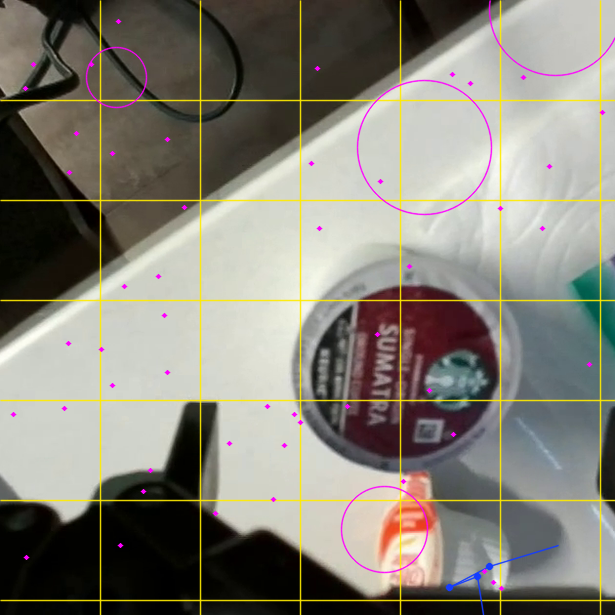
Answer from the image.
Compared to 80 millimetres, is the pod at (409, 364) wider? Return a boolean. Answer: False
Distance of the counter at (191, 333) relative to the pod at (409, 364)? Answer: 67 millimetres
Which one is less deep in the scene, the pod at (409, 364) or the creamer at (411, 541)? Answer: The pod
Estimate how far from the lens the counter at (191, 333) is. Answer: 197 millimetres
